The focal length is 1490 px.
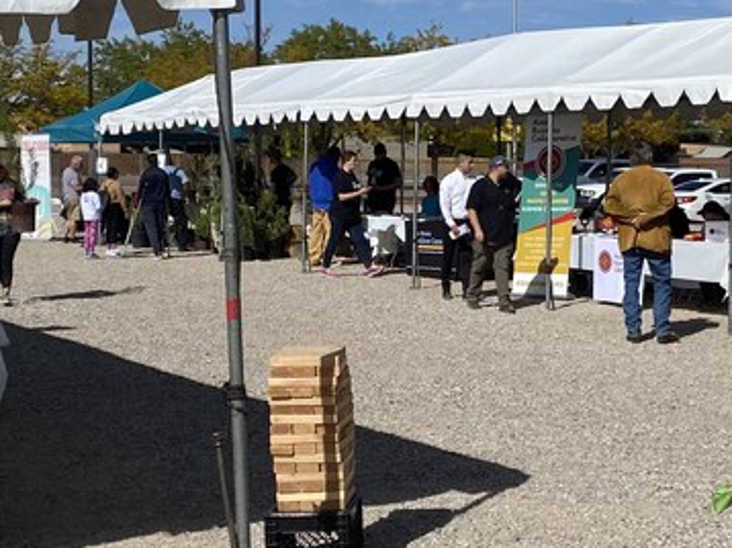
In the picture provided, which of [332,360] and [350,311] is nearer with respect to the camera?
[332,360]

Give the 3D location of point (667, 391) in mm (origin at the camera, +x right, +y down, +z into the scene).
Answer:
(2296, 891, 11216)

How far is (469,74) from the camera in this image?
18304mm

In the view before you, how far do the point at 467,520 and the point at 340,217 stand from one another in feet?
47.3

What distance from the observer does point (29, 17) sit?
793 cm

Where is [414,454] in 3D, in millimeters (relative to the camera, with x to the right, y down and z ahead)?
(286, 1085, 8930)

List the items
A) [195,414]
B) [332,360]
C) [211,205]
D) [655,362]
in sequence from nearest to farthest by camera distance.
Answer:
[332,360] < [195,414] < [655,362] < [211,205]

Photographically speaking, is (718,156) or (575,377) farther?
(718,156)

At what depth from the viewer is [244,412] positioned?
222 inches

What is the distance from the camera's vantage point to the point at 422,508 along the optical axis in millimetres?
7576

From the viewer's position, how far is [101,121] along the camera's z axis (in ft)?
95.1

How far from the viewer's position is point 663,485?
803cm

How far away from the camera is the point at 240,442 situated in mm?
5715

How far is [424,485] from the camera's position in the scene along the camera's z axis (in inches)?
319

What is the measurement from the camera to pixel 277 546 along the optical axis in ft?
20.4

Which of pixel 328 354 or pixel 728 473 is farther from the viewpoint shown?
pixel 728 473

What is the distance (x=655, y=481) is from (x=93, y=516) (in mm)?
3017

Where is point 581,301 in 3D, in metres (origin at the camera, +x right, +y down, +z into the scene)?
(2.52, 0.32, 17.33)

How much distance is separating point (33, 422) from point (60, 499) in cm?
232

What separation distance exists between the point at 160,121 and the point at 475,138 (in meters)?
27.6

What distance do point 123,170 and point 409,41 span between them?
1270 cm

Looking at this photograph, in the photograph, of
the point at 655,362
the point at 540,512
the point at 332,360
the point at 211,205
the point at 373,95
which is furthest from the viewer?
the point at 211,205

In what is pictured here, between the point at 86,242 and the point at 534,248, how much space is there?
415 inches
